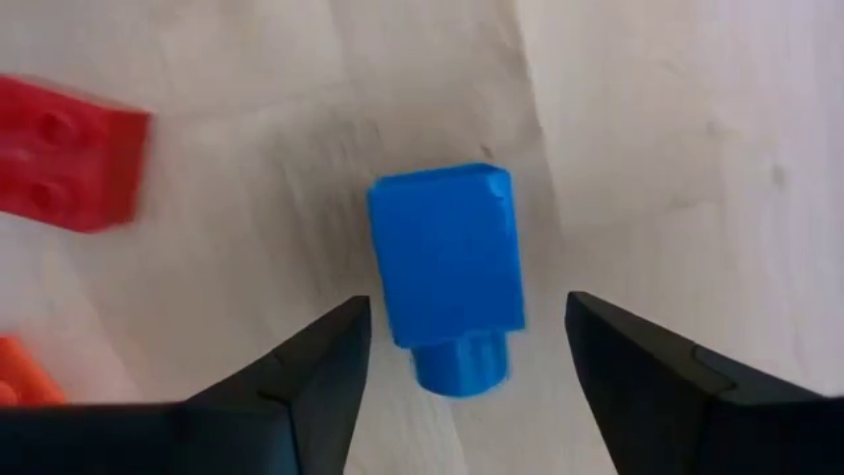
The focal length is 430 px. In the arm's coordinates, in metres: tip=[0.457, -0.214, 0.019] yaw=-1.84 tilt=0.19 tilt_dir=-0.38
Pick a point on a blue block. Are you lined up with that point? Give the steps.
Blue block: at (446, 275)
Going straight down, the gripper lands at: (465, 311)
Offset right in the image ~ -0.006 m
Offset up in the image ~ 0.014 m
Image right, in the arm's axes = (cos(yaw), sin(yaw)) = (cos(-1.84), sin(-1.84)) = (-0.266, -0.964)
Image up, in the arm's axes = (-sin(yaw), cos(yaw)) = (0.964, -0.266)
Move = offset right * image right + offset up * image up = -0.006 * (-0.266, -0.964) + 0.014 * (0.964, -0.266) = (0.015, 0.002) m
Target = tip + move = (0.457, -0.214) + (0.015, 0.002) = (0.472, -0.212) m
Distance to move = sqrt(0.015**2 + 0.002**2) = 0.015 m
Lined up (within 0.02 m)? 0.015 < 0.02, so yes
